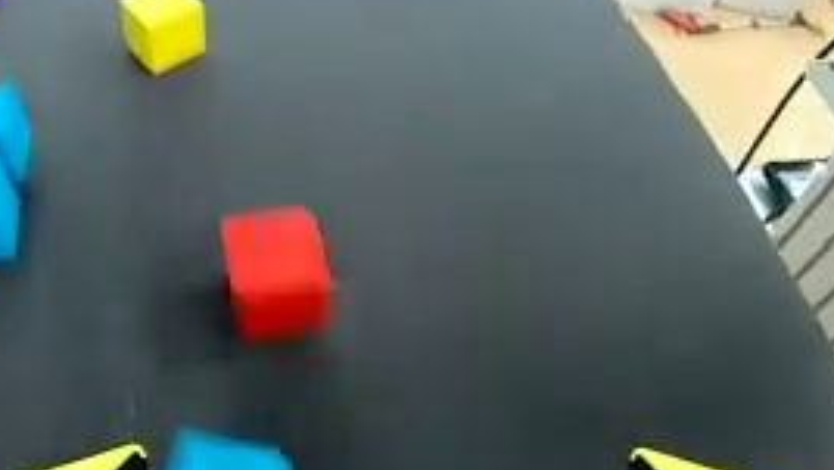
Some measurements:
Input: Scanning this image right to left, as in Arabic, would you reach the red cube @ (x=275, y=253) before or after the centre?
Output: After.
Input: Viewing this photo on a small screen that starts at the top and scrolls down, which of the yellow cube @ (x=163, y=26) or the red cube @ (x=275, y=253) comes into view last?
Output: The red cube.
